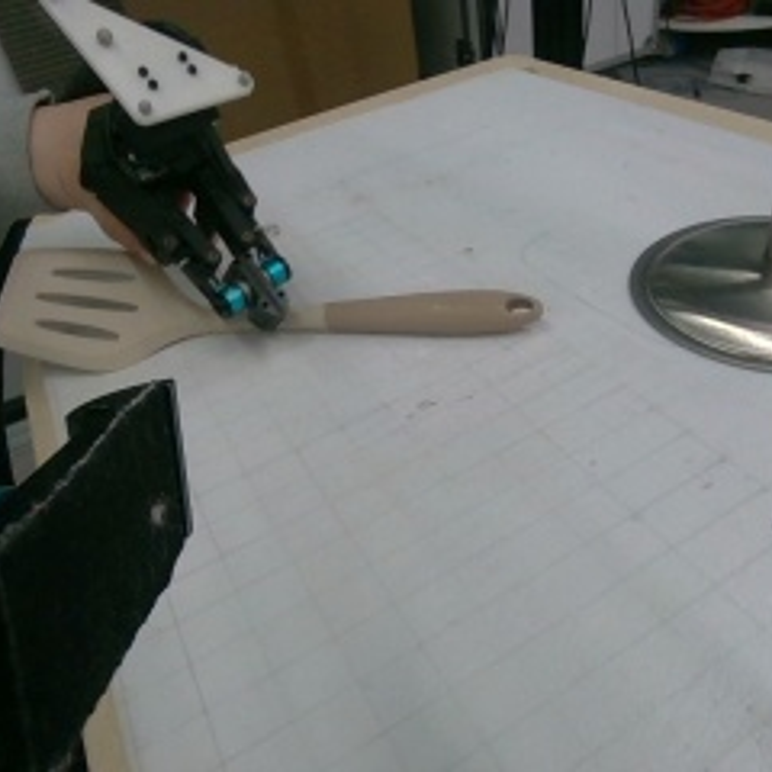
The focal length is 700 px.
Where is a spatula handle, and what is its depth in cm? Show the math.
Location: (468, 313)
Endpoints: (326, 312), (542, 312)
Apparent span = 542 - 326 = 216 px
True span ≈ 11.6 cm
Depth = focal length × true span / apparent span = 700 × 11.6 / 216 = 37.6 cm
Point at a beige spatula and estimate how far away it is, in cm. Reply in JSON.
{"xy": [94, 310], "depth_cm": 41.9}
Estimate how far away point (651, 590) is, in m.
0.237
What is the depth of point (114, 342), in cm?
40.0
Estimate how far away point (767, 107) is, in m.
2.251
